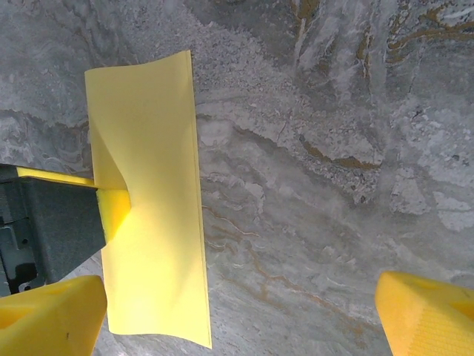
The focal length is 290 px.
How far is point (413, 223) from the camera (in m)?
0.122
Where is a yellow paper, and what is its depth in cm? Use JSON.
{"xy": [142, 115], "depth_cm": 21.2}
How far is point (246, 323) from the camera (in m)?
0.176
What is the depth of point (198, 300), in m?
0.196
